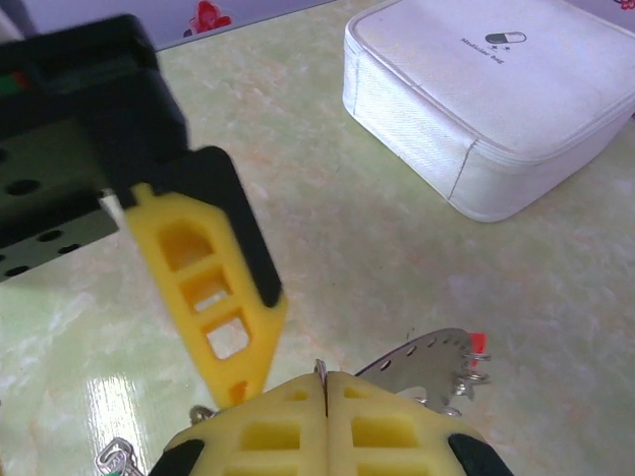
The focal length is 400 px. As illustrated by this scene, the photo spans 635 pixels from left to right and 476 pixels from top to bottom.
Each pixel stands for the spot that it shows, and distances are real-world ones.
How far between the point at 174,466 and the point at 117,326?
0.337m

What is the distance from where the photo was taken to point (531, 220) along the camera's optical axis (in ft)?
1.288

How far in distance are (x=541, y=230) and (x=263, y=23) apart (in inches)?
18.68

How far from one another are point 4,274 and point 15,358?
28.6 centimetres

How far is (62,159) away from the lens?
0.302ft

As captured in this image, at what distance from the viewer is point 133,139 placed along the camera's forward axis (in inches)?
3.30

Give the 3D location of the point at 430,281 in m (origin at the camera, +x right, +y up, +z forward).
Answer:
(0.104, -0.040, 0.364)

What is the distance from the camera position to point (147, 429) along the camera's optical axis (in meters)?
0.307

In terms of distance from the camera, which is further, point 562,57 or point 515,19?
point 515,19

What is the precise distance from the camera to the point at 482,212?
38.1 centimetres

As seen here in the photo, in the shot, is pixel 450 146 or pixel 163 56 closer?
pixel 450 146

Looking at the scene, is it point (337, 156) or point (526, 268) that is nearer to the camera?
point (526, 268)

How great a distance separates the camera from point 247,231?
9.4 cm

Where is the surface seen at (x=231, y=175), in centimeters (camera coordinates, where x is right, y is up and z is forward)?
(-2.0, 1.4, 9.1)

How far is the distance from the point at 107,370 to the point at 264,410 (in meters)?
0.318

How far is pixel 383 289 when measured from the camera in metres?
0.361

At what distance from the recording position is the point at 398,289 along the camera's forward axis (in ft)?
1.184
